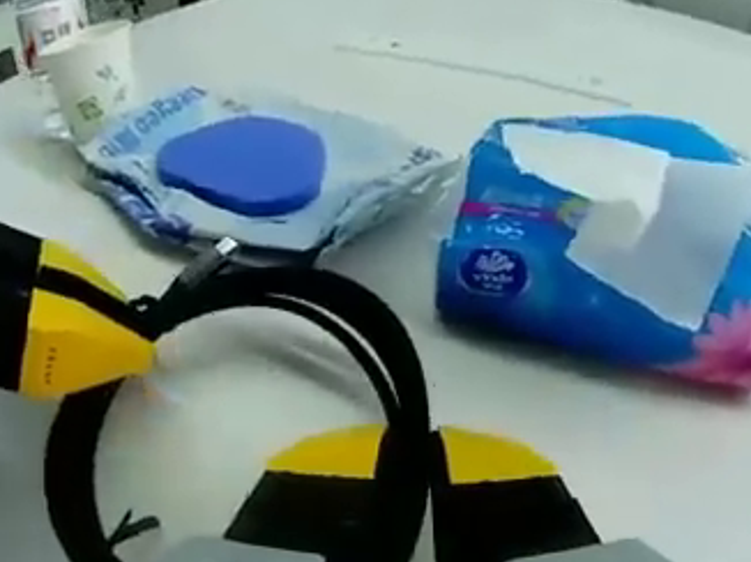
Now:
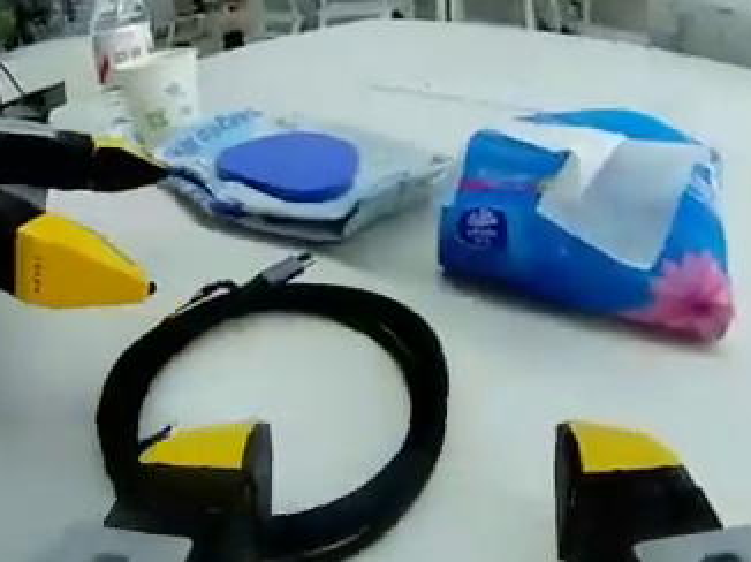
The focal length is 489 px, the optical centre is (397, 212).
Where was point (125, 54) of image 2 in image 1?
[52, 32]
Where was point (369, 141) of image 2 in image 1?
[334, 127]
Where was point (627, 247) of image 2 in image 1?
[674, 303]
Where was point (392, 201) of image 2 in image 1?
[371, 219]
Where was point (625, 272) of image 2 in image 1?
[668, 330]
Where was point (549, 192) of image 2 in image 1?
[581, 232]
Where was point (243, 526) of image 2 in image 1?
on the gripper
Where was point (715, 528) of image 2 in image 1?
on the gripper
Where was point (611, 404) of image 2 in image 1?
[646, 485]
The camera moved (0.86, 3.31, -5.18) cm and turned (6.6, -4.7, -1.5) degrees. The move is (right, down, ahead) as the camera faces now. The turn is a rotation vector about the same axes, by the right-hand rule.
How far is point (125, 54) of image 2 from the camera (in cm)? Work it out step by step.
In image 1: (52, 32)
Lens distortion: too large to triangulate
Depth by eye ≈ 36.2 cm
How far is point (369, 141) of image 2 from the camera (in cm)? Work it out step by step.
In image 1: (334, 127)
Lens distortion: small
With the camera's turn undone = (334, 127) rotated by (-6.6, 4.7, 1.5) degrees = (377, 183)
Disparity in y = 183 - 141 = 42 px
Pixels from centre = 183 - 212 = -29 px
Depth = (focal length * move down - pixels from centre * move ahead) / disparity = (489 * 3.31 - (-29) * (-5.18)) / 42 = (1618.59 - 150.22) / 42 = 1468.37 / 42 = 35.0 cm
